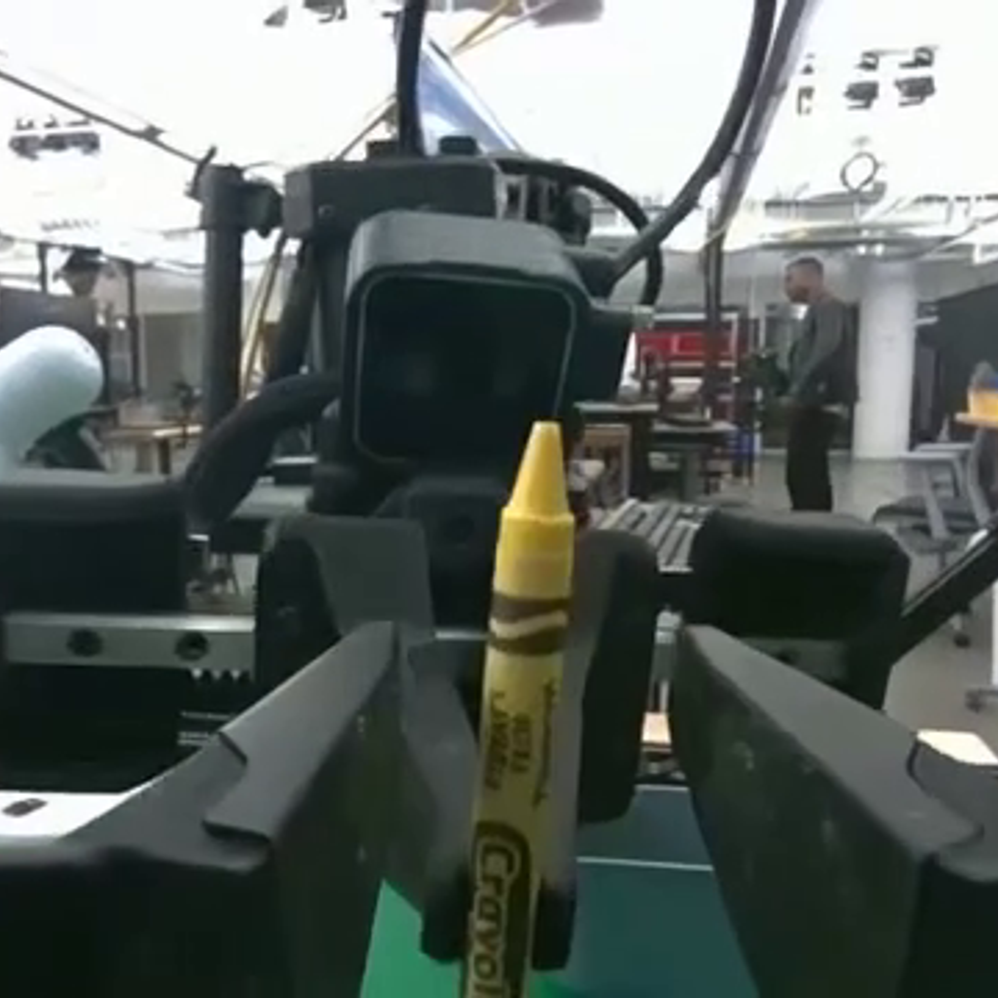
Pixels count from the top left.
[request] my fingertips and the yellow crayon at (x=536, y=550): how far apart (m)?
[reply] Approximately 0.017 m.
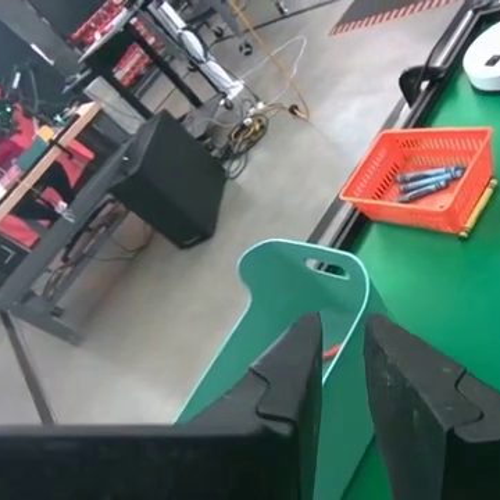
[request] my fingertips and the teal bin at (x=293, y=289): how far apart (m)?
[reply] Approximately 0.384 m.
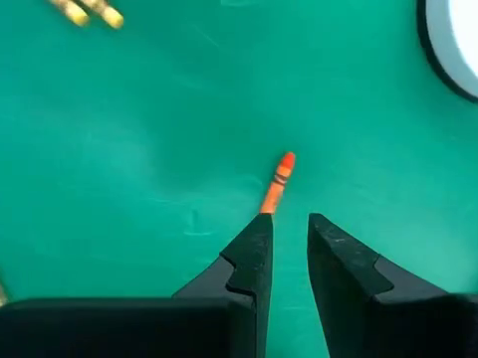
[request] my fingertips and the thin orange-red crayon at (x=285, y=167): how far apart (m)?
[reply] Approximately 0.098 m.
